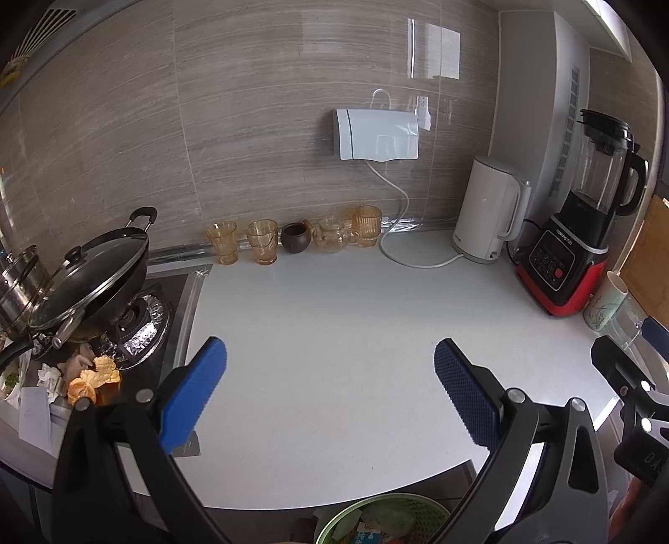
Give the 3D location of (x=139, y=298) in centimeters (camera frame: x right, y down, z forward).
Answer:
(-41.6, 5.8, 44.8)

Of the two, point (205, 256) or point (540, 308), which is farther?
point (205, 256)

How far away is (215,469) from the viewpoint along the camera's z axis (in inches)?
9.99

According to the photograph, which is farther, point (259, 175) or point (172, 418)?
point (259, 175)

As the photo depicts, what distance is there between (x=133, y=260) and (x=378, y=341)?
44.1 centimetres

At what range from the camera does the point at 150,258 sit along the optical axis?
606 millimetres

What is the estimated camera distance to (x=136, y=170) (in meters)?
0.46

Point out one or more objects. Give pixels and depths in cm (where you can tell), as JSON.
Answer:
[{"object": "bare desk", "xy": [335, 335], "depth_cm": 44.5}, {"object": "green bin", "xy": [385, 519]}]

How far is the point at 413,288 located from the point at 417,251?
0.15 metres

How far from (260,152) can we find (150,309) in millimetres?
426

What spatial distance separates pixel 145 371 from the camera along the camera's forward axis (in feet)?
1.17

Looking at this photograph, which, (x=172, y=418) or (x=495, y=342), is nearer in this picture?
(x=172, y=418)

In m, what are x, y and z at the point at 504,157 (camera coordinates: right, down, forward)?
(0.487, -0.320, 0.542)

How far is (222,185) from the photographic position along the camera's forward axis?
1.782 ft

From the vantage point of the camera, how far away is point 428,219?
71.4cm

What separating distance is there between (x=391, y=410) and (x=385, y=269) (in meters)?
0.33

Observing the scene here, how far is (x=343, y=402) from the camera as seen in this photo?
34.8 cm

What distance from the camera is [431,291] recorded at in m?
0.53
